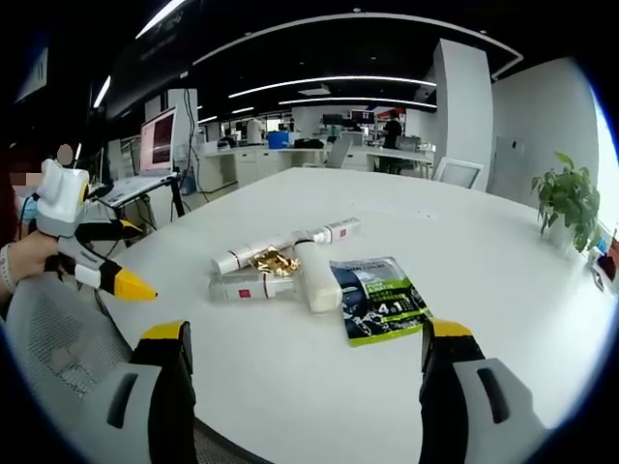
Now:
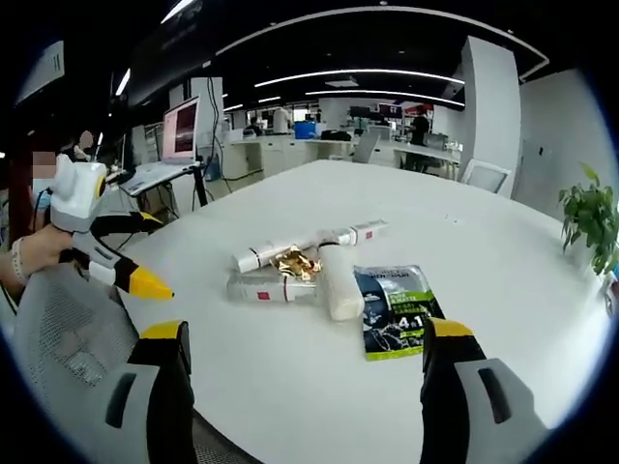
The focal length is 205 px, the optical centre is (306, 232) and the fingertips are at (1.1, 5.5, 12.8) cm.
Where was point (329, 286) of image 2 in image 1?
[307, 281]
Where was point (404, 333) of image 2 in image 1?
[385, 319]
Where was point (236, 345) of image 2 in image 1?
[221, 342]
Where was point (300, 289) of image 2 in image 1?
[279, 285]
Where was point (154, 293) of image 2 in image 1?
[138, 294]
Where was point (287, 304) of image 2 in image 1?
[268, 301]
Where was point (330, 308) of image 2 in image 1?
[309, 301]
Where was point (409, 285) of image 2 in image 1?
[385, 275]
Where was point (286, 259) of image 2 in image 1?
[264, 259]
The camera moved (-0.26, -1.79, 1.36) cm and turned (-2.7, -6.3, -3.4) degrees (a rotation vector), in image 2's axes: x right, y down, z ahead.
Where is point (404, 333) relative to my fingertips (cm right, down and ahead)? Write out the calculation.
Match in image 1: (385, 319)
Lens distortion: too large to triangulate
Estimated depth ≈ 20.6 cm
Right of the camera ≈ 11.9 cm
Down from the camera ≈ 12.3 cm
From the fingertips = (right, down, depth) − fingertips = (11.9, 12.3, 20.6) − (1.1, 5.5, 12.8) = (10.8, 6.8, 7.8) cm
Between the fingers? no
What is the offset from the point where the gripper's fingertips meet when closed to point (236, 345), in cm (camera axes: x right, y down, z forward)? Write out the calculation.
Match in image 1: (221, 342)
Lens distortion: large, but it has little effect on this depth
With the camera's turn undone = (221, 342) rotated by (2.7, 6.3, 3.4) degrees = (242, 322)
Shift in y = 322 − 345 = -23 px
Pixels from centre = 322 − 232 = 90 px
Depth = (focal length × move down − pixels from centre × move ahead) / shift = (205 × (-1.79) − 90 × 1.36) / (-23) = (-366.95 − 122.4) / (-23) = -489.35 / (-23) = 21.3 cm
Right of the camera ≈ -8.6 cm
Down from the camera ≈ 13.9 cm
From the fingertips = (right, down, depth) − fingertips = (-8.6, 13.9, 21.3) − (1.1, 5.5, 12.8) = (-9.7, 8.4, 8.5) cm
Between the fingers? no
